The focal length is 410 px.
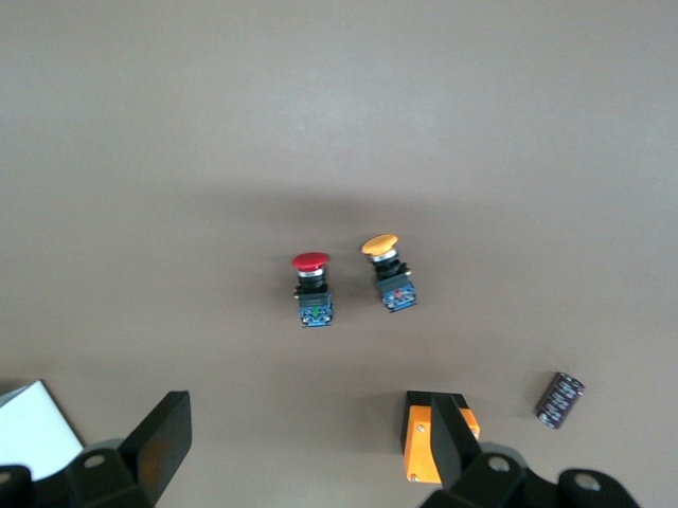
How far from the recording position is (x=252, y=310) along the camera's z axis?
48.1cm

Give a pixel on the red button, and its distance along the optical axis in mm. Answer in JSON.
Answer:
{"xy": [313, 287], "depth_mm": 445}

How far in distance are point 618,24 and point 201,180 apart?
454 mm

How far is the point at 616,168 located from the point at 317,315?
1.182ft

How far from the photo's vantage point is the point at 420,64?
41.5cm

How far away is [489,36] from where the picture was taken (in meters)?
0.41

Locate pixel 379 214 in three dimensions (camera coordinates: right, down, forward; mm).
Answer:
(42, -46, 452)

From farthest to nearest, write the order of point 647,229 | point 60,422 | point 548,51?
point 60,422 → point 647,229 → point 548,51

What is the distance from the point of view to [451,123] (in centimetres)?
42.8

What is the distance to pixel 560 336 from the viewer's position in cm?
48.5

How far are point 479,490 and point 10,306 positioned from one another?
574mm

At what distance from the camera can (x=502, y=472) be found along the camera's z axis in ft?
0.33

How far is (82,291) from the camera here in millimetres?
477

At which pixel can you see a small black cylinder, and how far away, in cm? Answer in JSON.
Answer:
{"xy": [558, 398], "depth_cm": 48.2}

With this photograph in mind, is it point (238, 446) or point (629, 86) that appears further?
point (238, 446)

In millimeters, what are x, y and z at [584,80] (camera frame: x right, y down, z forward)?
(249, -180, 417)

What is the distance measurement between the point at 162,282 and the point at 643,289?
21.92 inches

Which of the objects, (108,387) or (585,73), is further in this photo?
(108,387)

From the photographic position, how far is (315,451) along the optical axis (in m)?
0.53
